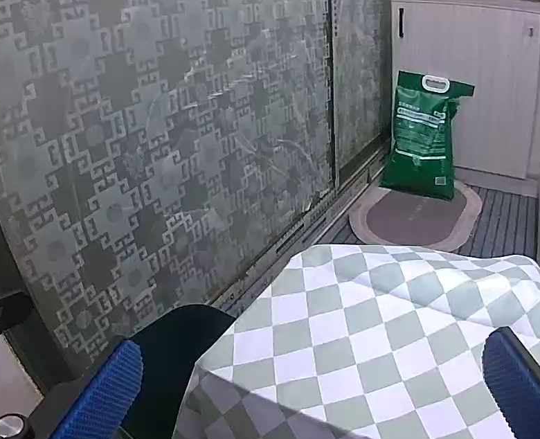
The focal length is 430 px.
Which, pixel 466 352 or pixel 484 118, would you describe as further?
pixel 484 118

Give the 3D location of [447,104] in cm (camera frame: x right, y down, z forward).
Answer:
(60.5, -39.8, 133.3)

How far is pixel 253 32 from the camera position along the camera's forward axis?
2.518 feet

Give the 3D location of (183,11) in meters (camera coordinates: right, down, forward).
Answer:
(-0.142, -0.326, 0.605)

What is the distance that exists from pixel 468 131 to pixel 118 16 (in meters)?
1.275

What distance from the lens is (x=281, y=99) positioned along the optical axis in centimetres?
90.7

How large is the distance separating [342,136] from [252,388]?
1122 mm

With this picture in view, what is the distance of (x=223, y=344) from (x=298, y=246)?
79.4 cm

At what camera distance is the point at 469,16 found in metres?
1.188

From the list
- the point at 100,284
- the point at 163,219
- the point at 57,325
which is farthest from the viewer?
the point at 163,219

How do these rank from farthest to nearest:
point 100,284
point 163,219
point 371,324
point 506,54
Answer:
point 506,54, point 163,219, point 100,284, point 371,324

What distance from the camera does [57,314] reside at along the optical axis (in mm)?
529

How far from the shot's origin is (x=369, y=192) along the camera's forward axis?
4.800 feet

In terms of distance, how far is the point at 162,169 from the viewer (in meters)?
0.657

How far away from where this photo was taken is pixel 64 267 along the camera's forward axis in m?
0.530

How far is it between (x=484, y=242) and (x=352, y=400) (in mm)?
1065

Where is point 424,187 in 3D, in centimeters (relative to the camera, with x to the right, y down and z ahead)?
(53.5, -11.0, 141.2)

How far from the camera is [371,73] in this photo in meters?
1.428

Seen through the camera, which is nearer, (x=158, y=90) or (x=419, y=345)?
(x=419, y=345)

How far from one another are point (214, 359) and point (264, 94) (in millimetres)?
656

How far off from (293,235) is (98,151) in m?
0.621

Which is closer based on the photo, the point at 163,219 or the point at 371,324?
the point at 371,324

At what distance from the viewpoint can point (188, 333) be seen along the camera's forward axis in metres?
0.618
